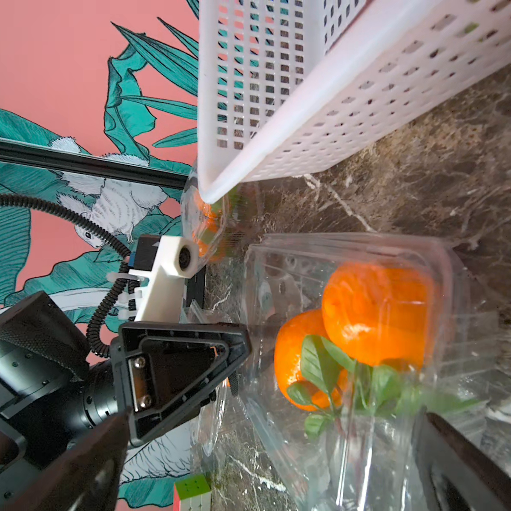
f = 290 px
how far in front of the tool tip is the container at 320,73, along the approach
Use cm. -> The along-axis distance from the fingertips to the container at 320,73 works out to 4.5 centimeters.
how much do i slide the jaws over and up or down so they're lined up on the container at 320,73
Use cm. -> The planar move that aligns the end effector with the container at 320,73 is 1.5 centimeters to the right and 9.8 centimeters up.
